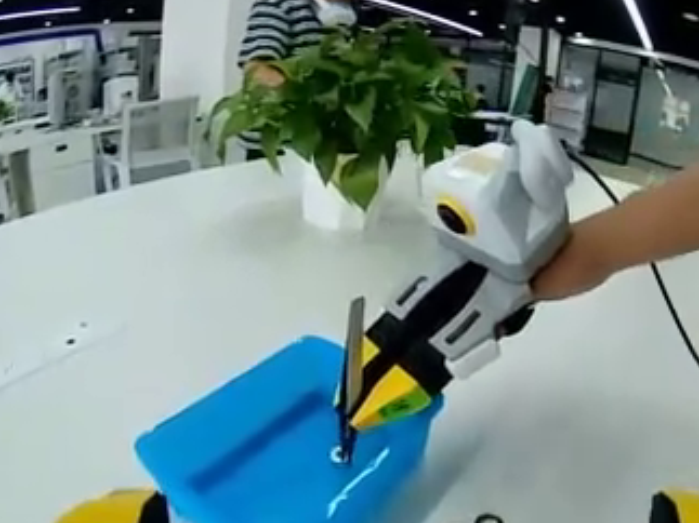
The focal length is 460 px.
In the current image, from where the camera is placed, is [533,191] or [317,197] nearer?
[533,191]

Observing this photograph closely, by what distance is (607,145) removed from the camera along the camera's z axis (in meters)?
5.316

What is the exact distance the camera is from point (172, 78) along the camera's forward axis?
3.317 metres

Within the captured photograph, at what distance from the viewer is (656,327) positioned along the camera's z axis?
472mm

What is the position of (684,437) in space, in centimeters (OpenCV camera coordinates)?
(28.5, 15.0, 29.3)

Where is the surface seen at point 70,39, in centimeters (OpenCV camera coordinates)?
(-365.7, -286.7, 456.2)

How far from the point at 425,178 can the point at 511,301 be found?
0.086 metres

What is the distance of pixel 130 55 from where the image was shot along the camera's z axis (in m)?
5.013

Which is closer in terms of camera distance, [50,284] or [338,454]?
[338,454]

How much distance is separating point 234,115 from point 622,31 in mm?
6182

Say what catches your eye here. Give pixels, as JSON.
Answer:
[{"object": "person", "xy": [301, 1]}]

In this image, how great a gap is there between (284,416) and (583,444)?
9.18 inches

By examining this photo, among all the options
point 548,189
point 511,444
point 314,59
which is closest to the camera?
point 548,189

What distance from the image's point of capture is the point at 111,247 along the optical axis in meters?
0.646

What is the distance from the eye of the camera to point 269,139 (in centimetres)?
67.9

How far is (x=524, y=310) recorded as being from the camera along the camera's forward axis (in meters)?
0.252

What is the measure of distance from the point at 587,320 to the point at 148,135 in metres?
2.492

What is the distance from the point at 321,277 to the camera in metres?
0.572
